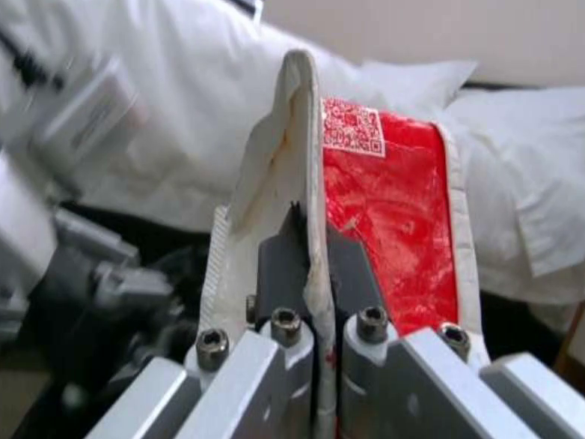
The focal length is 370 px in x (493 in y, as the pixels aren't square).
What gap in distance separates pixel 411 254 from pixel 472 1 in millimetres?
1832

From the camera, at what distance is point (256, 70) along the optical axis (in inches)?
19.60

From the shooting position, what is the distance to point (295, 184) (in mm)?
143

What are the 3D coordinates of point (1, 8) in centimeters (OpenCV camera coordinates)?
(-30.8, -16.8, 36.9)

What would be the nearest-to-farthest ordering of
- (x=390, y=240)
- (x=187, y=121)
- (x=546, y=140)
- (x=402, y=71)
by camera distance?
(x=390, y=240) → (x=187, y=121) → (x=546, y=140) → (x=402, y=71)

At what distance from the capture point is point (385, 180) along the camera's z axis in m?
0.16

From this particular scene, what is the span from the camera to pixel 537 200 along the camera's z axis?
0.78 m

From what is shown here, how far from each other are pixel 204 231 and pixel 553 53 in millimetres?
1468

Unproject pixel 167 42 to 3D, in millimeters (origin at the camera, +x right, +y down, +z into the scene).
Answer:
(-156, -165, 445)

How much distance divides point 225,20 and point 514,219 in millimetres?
663

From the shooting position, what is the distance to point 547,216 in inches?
30.32

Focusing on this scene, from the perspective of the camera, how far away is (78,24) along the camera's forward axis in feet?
1.31

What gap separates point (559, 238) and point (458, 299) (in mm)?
778

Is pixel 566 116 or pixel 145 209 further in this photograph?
pixel 566 116

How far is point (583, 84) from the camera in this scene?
1302 millimetres

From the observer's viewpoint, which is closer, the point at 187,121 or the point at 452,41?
the point at 187,121

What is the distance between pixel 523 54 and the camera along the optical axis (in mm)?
1465

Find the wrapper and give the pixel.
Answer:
[392,215]
